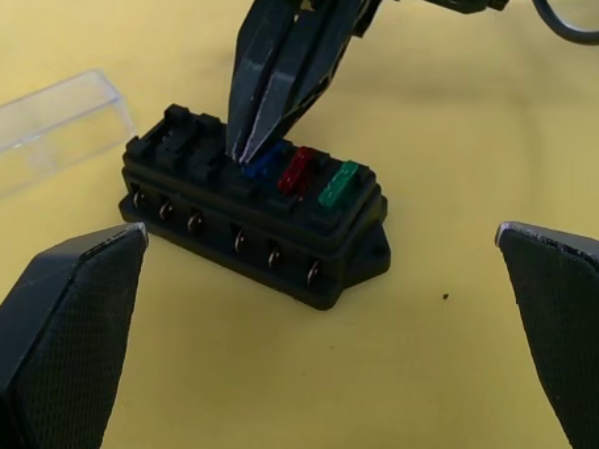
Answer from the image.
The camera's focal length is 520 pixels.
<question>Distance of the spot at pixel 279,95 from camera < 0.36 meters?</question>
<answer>Yep</answer>
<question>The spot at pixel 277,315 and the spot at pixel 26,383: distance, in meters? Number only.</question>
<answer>0.108</answer>
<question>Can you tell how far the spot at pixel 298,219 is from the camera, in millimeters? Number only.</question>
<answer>155</answer>
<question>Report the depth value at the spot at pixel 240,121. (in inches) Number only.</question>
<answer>6.2</answer>
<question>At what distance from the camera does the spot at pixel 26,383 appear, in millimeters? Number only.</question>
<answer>59</answer>
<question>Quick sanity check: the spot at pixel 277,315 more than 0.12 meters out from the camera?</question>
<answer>Yep</answer>
